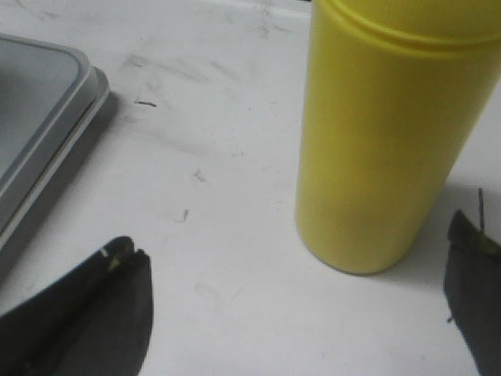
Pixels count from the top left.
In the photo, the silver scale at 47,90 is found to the left of the gripper.
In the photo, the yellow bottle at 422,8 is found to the right of the gripper.
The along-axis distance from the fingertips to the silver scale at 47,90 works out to 14.3 centimetres.
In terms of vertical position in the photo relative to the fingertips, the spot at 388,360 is further down.
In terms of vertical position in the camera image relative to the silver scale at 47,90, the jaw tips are further down.
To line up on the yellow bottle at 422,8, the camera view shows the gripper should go up.
